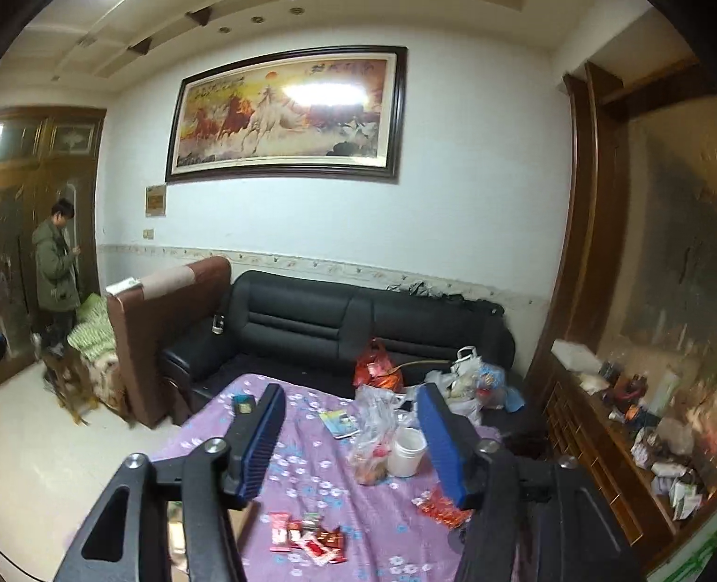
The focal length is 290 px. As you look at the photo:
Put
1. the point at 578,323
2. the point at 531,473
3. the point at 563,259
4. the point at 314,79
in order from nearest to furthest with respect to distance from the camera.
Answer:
the point at 531,473, the point at 578,323, the point at 563,259, the point at 314,79

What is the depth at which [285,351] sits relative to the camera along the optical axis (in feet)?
5.499

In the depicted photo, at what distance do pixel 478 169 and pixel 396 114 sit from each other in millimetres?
626

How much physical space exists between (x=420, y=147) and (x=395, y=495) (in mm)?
1791

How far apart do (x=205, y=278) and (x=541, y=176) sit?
2.329 m

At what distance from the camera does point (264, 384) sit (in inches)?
35.71

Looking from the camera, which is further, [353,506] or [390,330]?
[390,330]

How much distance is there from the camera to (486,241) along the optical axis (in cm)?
170.8

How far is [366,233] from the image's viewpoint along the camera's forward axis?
1.838m

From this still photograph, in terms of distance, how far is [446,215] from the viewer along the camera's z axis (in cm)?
171.9

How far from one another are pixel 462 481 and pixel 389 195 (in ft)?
5.953

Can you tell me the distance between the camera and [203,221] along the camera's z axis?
2.005 metres

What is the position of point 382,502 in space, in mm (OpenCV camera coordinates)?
(60, 479, 527)

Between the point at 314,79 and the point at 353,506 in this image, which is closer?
the point at 353,506

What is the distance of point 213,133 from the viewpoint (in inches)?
71.10

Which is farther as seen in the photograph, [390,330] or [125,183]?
[125,183]

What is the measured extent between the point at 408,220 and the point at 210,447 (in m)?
1.803

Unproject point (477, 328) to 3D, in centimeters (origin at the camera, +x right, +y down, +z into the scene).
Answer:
(72.0, 21.6, 163.5)

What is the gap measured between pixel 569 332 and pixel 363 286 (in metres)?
1.316

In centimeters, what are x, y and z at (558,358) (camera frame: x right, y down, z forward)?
(102.2, 31.7, 117.9)

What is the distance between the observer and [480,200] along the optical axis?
1654 mm

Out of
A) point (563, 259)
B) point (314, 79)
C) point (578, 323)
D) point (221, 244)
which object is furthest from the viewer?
point (221, 244)

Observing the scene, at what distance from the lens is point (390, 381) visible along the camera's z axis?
139.2 centimetres
